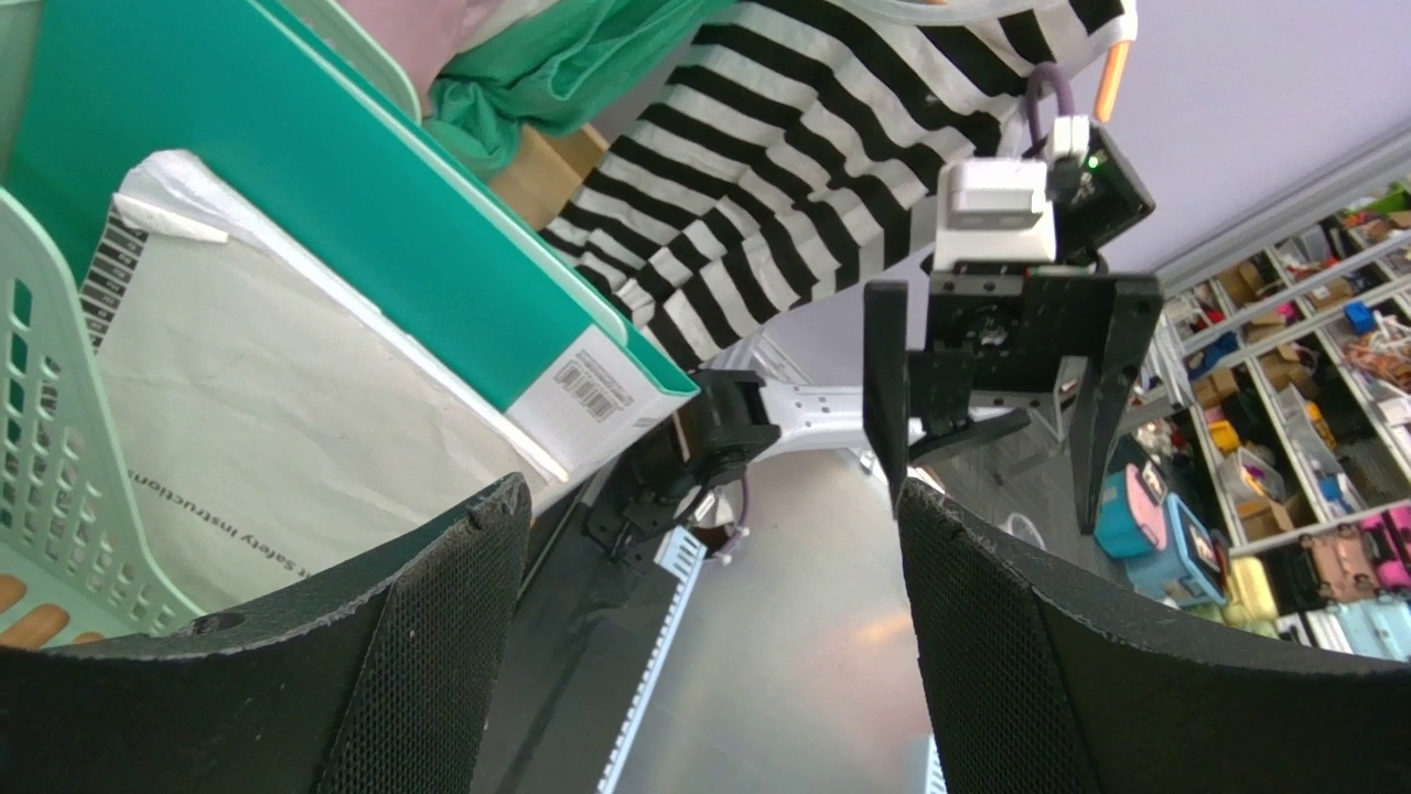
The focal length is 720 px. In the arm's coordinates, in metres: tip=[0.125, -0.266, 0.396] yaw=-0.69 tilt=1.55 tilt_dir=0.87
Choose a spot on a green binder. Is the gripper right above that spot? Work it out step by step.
Green binder: at (207, 78)
Where the gripper would land: (273, 776)
Offset right in the image ≈ -0.140 m
Offset up in the image ≈ 0.154 m
Image right, in the arm's axes = (cos(yaw), sin(yaw)) = (cos(-0.69), sin(-0.69)) = (0.771, -0.637)
Image up, in the arm's axes = (-sin(yaw), cos(yaw)) = (0.637, 0.771)
Move = offset right × image right + offset up × image up = -0.140 × (0.771, -0.637) + 0.154 × (0.637, 0.771) = (-0.010, 0.208) m
Goal = tip + move = (0.125, -0.266) + (-0.010, 0.208) = (0.115, -0.058) m
Distance to move = √((-0.010)² + 0.208²) = 0.208 m
Lined up (within 0.02 m)? 0.208 ≥ 0.02, so no
